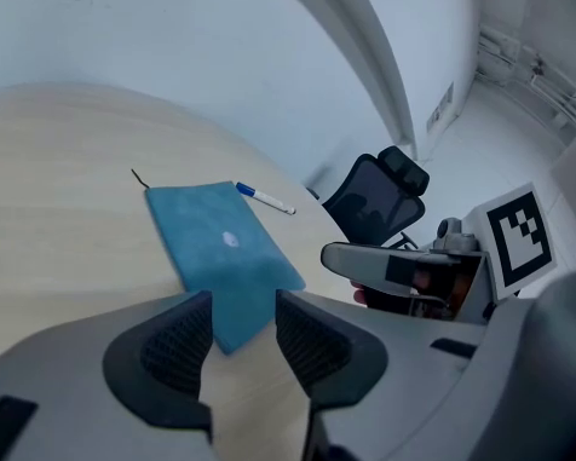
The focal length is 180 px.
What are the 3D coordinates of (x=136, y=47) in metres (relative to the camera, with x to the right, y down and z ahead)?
(-0.448, -0.568, 0.268)

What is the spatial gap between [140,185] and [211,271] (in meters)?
0.162

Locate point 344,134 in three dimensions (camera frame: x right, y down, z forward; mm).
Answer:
(458, -718, 1298)

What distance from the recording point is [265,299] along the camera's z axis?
218mm

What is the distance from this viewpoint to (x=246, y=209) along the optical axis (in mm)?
310

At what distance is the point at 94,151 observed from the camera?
0.167 m

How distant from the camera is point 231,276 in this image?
205 millimetres

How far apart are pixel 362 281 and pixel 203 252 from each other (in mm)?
165

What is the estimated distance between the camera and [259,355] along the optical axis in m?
0.172

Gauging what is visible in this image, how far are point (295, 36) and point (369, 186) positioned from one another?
3.393ft

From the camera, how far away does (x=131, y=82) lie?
34.5cm

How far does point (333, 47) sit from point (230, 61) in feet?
1.855

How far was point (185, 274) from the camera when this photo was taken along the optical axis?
0.168 metres

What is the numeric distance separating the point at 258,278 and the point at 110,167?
0.267 m

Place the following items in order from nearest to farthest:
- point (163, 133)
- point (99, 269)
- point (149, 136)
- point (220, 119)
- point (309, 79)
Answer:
point (99, 269)
point (149, 136)
point (163, 133)
point (220, 119)
point (309, 79)

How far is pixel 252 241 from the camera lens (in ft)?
0.872

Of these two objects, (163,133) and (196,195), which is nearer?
(196,195)

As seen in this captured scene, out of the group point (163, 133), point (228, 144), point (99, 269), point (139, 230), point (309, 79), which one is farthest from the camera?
point (309, 79)

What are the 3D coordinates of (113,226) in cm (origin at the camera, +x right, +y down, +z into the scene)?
(-18.7, 0.3, 14.3)

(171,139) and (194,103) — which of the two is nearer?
(171,139)

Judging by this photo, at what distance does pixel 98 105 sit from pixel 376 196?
149.9cm

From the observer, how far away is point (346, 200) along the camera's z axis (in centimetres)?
132.6
